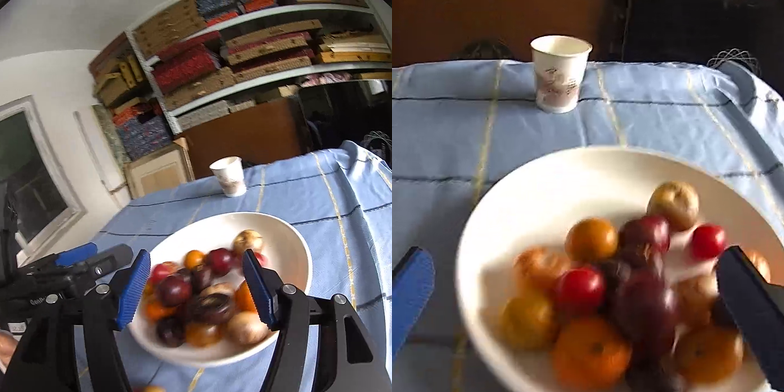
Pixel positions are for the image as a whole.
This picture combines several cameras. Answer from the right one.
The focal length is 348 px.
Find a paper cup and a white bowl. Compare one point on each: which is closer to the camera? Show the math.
Paper cup: at (560, 73), depth ≈ 40.7 cm
White bowl: at (523, 200), depth ≈ 27.9 cm
Comparison: 27.9 < 40.7
Closer to the camera: white bowl
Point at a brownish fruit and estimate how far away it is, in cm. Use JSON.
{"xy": [673, 204], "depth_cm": 26.7}
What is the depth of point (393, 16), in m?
1.042
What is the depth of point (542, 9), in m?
1.136
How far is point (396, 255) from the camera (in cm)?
24.4
